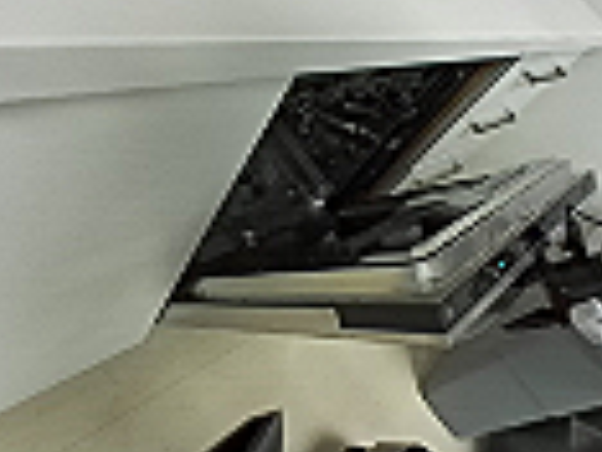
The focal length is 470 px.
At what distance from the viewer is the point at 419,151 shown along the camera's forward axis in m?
1.082

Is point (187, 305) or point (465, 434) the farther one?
point (465, 434)

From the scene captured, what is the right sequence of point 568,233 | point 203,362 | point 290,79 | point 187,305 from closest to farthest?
point 290,79
point 568,233
point 187,305
point 203,362

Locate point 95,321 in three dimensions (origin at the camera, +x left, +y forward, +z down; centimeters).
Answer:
(32.7, 78.5, 15.3)

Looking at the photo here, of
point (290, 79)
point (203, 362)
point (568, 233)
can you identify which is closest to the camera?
point (290, 79)

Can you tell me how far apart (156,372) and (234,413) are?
203mm

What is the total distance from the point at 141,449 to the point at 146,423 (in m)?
0.052

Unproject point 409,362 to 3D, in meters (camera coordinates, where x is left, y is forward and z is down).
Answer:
(-0.345, 1.455, 0.435)

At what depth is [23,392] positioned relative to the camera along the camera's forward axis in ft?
2.750

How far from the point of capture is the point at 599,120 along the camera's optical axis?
4.169 feet

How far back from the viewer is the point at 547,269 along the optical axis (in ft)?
2.167

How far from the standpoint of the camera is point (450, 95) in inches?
36.69

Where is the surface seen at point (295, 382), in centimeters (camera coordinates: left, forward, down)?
(1.1, 124.3, 41.7)

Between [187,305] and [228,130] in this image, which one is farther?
[187,305]

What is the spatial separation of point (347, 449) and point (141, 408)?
19.80 inches

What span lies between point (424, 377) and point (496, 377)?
270 millimetres

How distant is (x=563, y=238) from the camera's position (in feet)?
2.068

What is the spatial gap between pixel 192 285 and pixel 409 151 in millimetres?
571

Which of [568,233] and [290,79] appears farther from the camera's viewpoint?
[568,233]

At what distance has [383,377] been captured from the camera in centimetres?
137.8

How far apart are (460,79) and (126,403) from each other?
971 millimetres

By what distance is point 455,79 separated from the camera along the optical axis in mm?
894

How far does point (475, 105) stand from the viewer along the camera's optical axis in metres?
0.976
